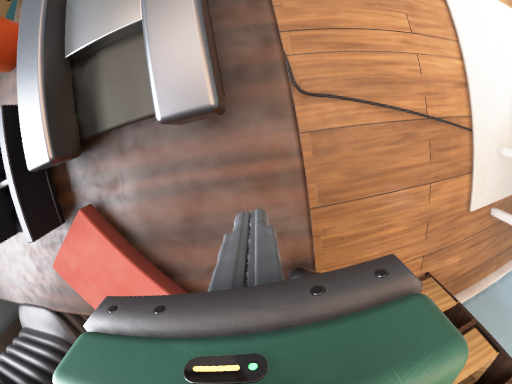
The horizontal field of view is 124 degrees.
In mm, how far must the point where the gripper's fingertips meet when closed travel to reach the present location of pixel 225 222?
123

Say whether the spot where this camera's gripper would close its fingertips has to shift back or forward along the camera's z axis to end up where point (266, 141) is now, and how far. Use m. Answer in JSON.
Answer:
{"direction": "forward", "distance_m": 0.091}

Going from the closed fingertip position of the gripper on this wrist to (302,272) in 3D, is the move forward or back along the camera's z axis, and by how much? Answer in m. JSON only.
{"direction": "forward", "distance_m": 0.113}

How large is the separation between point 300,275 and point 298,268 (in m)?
0.014

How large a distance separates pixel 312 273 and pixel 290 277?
0.100 feet

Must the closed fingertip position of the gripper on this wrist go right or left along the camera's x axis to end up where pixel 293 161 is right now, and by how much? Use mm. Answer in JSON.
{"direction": "right", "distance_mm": 47}

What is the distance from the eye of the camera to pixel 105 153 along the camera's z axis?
274 mm

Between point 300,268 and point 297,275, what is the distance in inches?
0.59

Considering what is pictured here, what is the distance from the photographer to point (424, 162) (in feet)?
3.436

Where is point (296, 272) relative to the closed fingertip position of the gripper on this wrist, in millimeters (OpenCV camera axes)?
(56, 81, 115)

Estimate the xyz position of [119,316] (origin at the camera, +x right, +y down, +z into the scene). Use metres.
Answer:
(-0.046, 0.042, 0.063)

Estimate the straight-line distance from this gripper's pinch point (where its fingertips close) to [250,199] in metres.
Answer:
0.110

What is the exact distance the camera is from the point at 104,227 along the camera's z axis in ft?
0.927

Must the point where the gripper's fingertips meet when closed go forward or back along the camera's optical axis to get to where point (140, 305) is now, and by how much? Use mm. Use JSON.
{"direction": "back", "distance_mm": 115}

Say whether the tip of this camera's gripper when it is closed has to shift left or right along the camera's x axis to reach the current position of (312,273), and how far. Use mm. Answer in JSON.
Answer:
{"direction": "right", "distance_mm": 78}

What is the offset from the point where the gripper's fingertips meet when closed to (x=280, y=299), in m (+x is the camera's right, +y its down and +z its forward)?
(0.009, 0.005, -0.121)

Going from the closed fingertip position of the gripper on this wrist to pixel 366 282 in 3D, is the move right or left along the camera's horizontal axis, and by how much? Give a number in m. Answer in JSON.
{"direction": "right", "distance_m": 0.034}

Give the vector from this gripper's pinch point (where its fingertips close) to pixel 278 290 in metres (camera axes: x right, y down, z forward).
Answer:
(0.009, 0.004, -0.117)

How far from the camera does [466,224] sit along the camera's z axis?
115.8 centimetres

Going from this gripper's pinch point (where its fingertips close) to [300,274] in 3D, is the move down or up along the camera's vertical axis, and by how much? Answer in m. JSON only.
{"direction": "down", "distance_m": 0.083}
